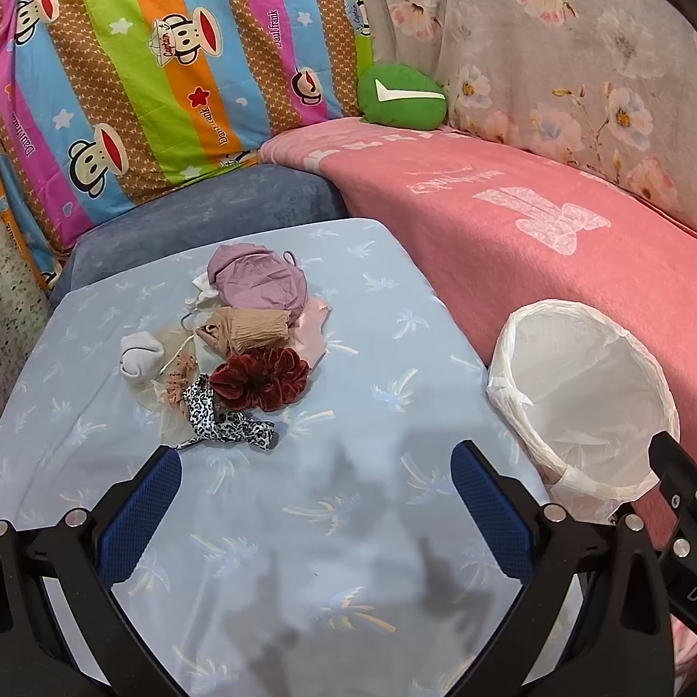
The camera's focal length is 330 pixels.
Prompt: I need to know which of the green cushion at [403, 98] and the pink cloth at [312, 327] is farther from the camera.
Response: green cushion

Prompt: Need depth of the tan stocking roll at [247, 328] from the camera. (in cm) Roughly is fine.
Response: 27

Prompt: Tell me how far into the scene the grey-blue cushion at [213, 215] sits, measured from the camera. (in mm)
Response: 716

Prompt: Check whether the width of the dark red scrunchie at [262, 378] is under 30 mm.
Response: No

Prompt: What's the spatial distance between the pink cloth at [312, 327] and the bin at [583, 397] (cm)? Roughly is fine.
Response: 40

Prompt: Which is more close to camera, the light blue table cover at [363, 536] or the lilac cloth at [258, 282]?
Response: light blue table cover

